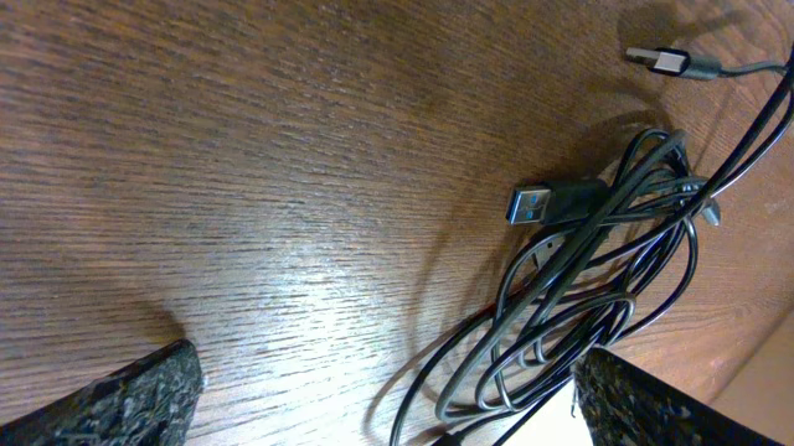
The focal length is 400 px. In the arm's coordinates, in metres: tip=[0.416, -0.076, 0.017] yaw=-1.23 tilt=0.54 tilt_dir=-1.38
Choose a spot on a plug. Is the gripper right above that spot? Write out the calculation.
Plug: pixel (668, 61)
Where the gripper would land: (342, 294)
Offset right in the picture ~ 0.121 m
Offset up in the picture ~ 0.058 m
Picture right, in the arm's axes = (cos(yaw), sin(yaw)) = (cos(-1.23), sin(-1.23)) = (0.334, -0.942)
Picture up, in the arm's axes = (-sin(yaw), cos(yaw)) = (0.942, 0.334)
Move = offset right * picture right + offset up * picture up = 0.121 * (0.334, -0.942) + 0.058 * (0.942, 0.334) = (0.095, -0.095) m
Goal = tip + move = (0.416, -0.076) + (0.095, -0.095) = (0.511, -0.171) m
Length of the move = sqrt(0.095**2 + (-0.095)**2) = 0.134 m
Lined up (within 0.02 m)? 0.134 >= 0.02, so no
